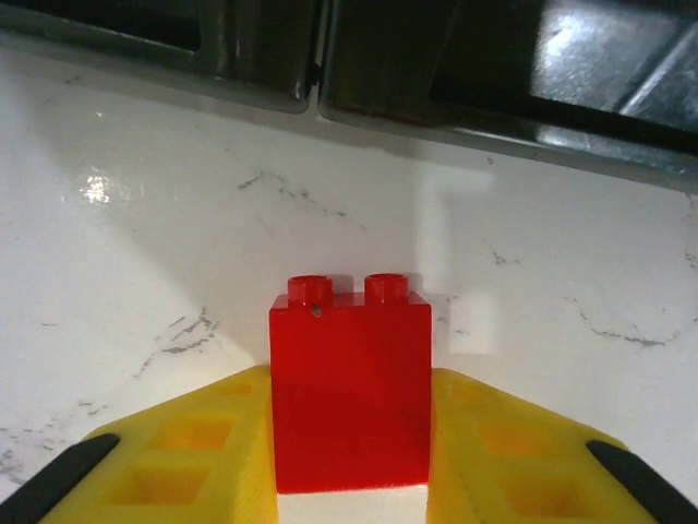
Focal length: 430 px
In this picture, how far from the camera is point column 112, row 243?
Answer:
93 mm
Let me know whether point column 366, row 404 is farther from the camera than 50 mm. Return a boolean.
Answer:
True
If you stretched a string from point column 338, row 461 straight to point column 112, row 243, how long would it be?
Answer:
66 mm
Need depth of point column 304, row 149 from the camera.
Answer:
93 mm
Point column 366, row 404 to point column 388, row 129, how far?
Answer:
52 mm
